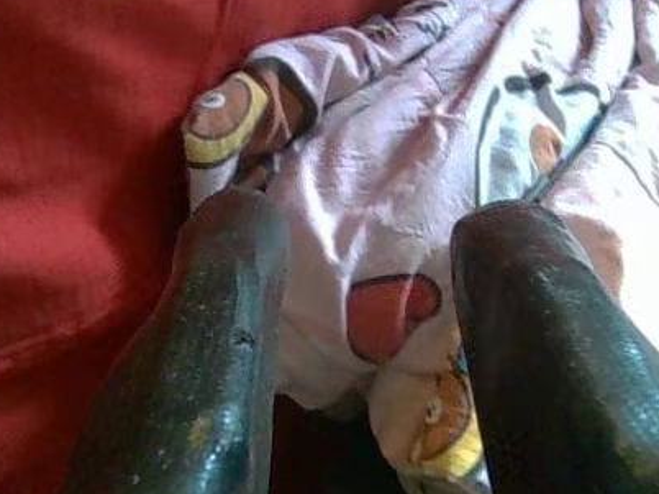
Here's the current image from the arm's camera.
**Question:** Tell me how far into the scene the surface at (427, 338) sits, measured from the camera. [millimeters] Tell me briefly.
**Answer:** From the lens, the surface at (427, 338) is about 358 millimeters away.

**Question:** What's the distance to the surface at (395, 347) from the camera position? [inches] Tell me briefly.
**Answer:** From where the picture was taken, the surface at (395, 347) is about 14.6 inches away.

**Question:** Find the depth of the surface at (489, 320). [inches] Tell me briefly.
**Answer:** Along the camera's viewing axis, the surface at (489, 320) is 3.4 inches out.

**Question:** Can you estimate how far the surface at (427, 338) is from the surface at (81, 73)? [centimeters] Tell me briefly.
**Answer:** Going straight from the surface at (81, 73) to the surface at (427, 338) covers 21.6 centimeters.

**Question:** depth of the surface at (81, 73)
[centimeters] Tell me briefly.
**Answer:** In this image, the depth of the surface at (81, 73) is roughly 25.3 centimeters.

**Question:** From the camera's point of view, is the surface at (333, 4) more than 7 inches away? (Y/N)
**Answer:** Y

